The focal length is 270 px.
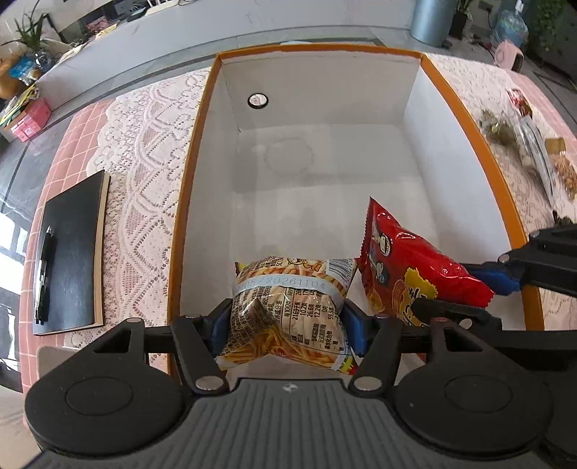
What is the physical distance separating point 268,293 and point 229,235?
15.0 cm

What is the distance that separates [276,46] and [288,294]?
0.757 ft

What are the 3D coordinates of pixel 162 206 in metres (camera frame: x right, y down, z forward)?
(-0.143, -0.039, 0.278)

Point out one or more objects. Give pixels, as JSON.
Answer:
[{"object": "lace tablecloth", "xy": [141, 180]}, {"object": "pen", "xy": [43, 271]}]

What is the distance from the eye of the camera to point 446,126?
201 mm

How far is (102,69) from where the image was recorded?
3.635 feet

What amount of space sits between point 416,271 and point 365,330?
70 mm

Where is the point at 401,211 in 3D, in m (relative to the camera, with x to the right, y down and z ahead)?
(0.117, -0.031, 0.263)

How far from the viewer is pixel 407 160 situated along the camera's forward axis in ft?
0.94

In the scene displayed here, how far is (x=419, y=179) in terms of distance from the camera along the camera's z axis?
277mm

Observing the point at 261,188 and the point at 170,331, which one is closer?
the point at 170,331

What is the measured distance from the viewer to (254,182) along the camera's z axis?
0.28 metres

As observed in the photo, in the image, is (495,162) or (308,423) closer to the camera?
(308,423)

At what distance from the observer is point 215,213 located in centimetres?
20.5

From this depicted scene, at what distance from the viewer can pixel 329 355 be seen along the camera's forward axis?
11.0cm

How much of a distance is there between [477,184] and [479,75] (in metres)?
0.45

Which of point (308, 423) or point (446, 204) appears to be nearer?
point (308, 423)

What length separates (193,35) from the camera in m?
1.14
